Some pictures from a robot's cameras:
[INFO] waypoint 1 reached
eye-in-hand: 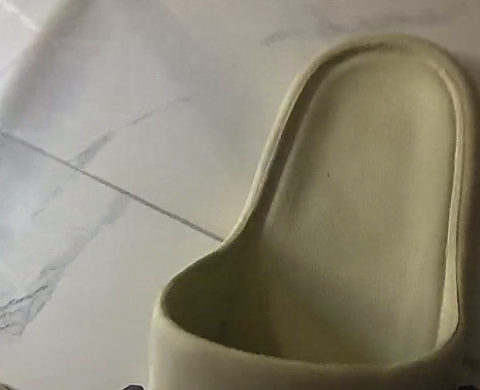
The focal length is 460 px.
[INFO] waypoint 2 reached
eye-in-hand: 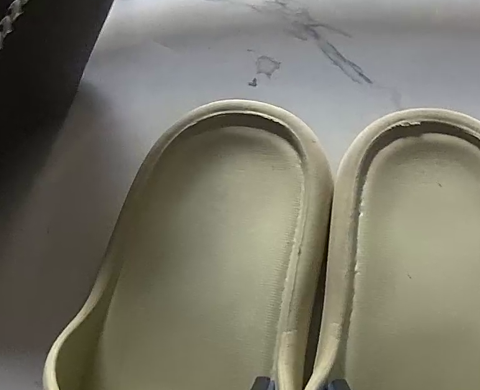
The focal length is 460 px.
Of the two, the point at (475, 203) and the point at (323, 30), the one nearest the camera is the point at (475, 203).
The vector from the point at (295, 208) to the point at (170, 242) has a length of 47 millimeters.
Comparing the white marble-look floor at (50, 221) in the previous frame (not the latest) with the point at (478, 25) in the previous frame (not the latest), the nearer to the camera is the point at (478, 25) in the previous frame (not the latest).
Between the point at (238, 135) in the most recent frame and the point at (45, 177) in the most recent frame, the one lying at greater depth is the point at (45, 177) in the most recent frame.
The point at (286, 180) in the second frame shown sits 168 millimeters from the camera.
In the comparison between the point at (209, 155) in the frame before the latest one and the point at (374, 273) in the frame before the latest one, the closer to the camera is the point at (374, 273) in the frame before the latest one.
